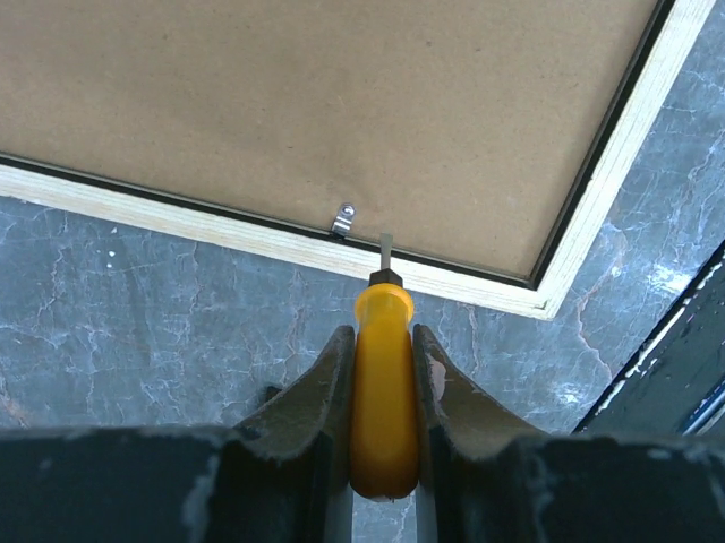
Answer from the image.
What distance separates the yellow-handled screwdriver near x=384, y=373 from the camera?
4.6 inches.
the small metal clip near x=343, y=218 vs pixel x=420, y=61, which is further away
The small metal clip near x=343, y=218.
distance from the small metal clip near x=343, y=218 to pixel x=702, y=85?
6.8 inches.
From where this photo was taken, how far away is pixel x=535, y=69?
7.8 inches.
